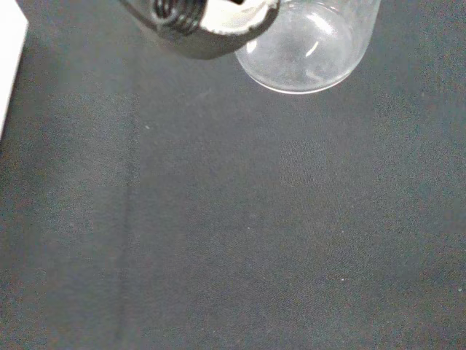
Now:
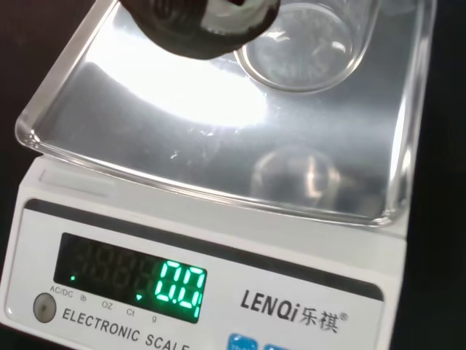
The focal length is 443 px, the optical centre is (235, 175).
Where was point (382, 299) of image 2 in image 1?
out of view
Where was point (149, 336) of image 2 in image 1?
out of view
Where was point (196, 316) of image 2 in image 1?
out of view
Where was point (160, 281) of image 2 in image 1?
out of view
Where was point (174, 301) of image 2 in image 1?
out of view
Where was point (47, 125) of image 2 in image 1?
out of view
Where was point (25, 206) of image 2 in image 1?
out of view
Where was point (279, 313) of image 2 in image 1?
out of view
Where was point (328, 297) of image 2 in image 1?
out of view
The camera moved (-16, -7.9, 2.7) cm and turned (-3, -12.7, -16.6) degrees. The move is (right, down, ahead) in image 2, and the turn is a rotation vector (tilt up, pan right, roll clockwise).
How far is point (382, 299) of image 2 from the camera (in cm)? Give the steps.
In image 1: out of view, so can't triangulate
Estimated depth ~ 18.6 cm
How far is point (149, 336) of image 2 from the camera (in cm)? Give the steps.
In image 1: out of view, so can't triangulate
Estimated depth ~ 20.9 cm
